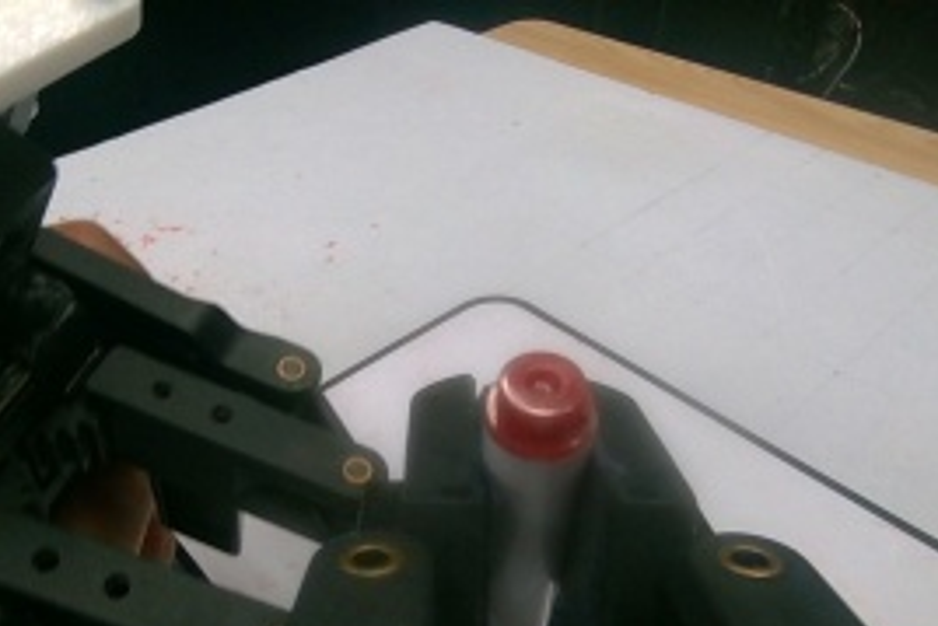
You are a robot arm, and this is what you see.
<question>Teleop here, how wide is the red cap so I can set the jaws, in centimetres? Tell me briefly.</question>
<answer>Looks like 1.4 cm.</answer>
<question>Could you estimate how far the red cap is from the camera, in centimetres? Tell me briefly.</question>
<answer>It's 10.1 cm away.</answer>
